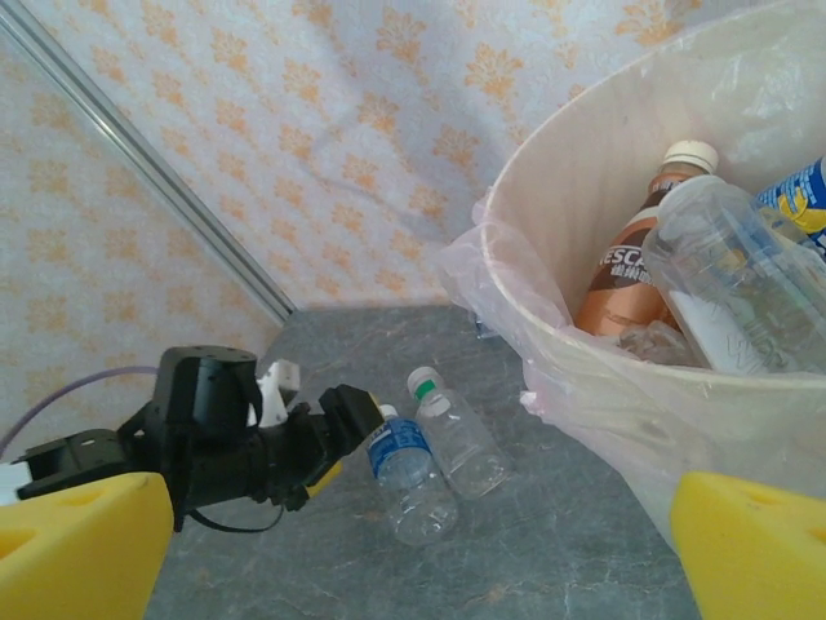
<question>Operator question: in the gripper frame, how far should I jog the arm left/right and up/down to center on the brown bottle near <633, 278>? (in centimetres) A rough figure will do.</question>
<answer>Move the gripper 12 centimetres right and 4 centimetres down.</answer>
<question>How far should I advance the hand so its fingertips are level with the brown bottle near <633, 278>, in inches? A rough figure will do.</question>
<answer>Around 8 inches to go.</answer>
